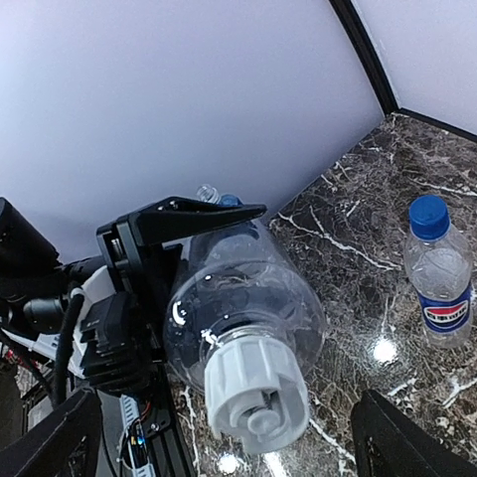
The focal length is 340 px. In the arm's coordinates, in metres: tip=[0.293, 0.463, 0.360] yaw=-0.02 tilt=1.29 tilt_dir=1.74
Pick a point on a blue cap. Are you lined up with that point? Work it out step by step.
Blue cap: at (429, 219)
Spot straight below the gripper: (228, 412)
Offset right in the image ≈ 0.098 m
Offset up in the image ≈ 0.130 m
Image right, in the arm's axes = (cos(yaw), sin(yaw)) = (cos(-0.02), sin(-0.02)) = (1.000, -0.020)
Image up, in the arm's axes = (-sin(yaw), cos(yaw)) = (0.020, 1.000)
Move = offset right × image right + offset up × image up = 0.098 × (1.000, -0.020) + 0.130 × (0.020, 1.000) = (0.101, 0.128) m
New position = tip + move = (0.293, 0.463) + (0.101, 0.128) = (0.394, 0.591) m
Length of the move = √(0.101² + 0.128²) = 0.163 m
Lined up (within 0.02 m)? 0.163 ≥ 0.02, so no
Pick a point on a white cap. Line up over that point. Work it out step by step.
White cap: at (257, 401)
Spot straight below the gripper: (228, 412)
Offset right in the image ≈ 0.011 m
Offset up in the image ≈ 0.000 m
Image right, in the arm's axes = (cos(yaw), sin(yaw)) = (cos(-0.02), sin(-0.02)) = (1.000, -0.020)
Image up, in the arm's axes = (-sin(yaw), cos(yaw)) = (0.020, 1.000)
Move = offset right × image right + offset up × image up = 0.011 × (1.000, -0.020) + 0.000 × (0.020, 1.000) = (0.011, 0.000) m
New position = tip + move = (0.293, 0.463) + (0.011, 0.000) = (0.304, 0.463) m
Length of the move = √(0.011² + 0.000²) = 0.011 m
Lined up to begin with (within 0.02 m)? 0.011 < 0.02, so yes
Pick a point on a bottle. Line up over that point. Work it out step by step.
Bottle: at (438, 255)
Spot straight below the gripper: (228, 412)
Offset right in the image ≈ 0.098 m
Offset up in the image ≈ 0.121 m
Image right, in the arm's axes = (cos(yaw), sin(yaw)) = (cos(-0.02), sin(-0.02)) = (1.000, -0.020)
Image up, in the arm's axes = (-sin(yaw), cos(yaw)) = (0.020, 1.000)
Move = offset right × image right + offset up × image up = 0.098 × (1.000, -0.020) + 0.121 × (0.020, 1.000) = (0.100, 0.119) m
New position = tip + move = (0.293, 0.463) + (0.100, 0.119) = (0.393, 0.582) m
Length of the move = √(0.100² + 0.119²) = 0.155 m
Lined up to begin with (within 0.02 m)? 0.155 ≥ 0.02, so no
